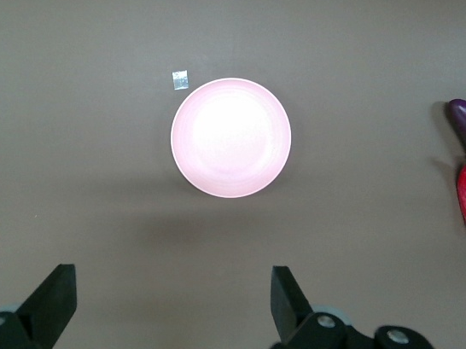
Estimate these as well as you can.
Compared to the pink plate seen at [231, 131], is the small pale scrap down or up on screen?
up
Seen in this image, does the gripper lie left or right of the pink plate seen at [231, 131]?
left
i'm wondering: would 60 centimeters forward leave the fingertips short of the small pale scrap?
nope
